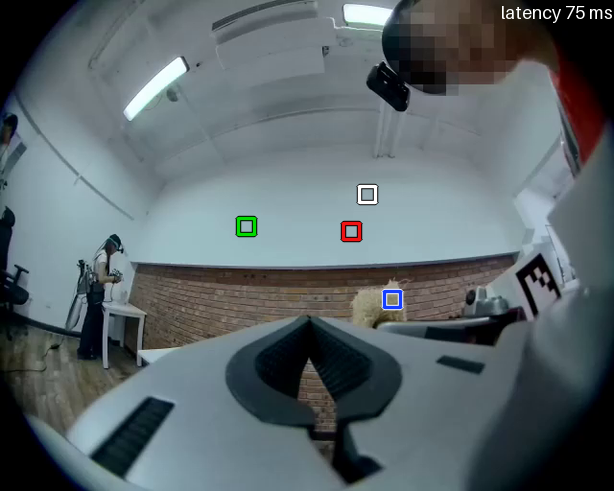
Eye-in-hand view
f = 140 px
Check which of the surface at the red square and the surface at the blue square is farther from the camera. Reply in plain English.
My answer is the surface at the red square.
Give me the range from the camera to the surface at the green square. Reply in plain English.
Maybe 133 centimetres.
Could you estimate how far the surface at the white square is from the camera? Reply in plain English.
The surface at the white square sits about 132 centimetres away.
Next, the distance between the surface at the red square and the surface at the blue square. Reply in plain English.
They're about 111 centimetres apart.
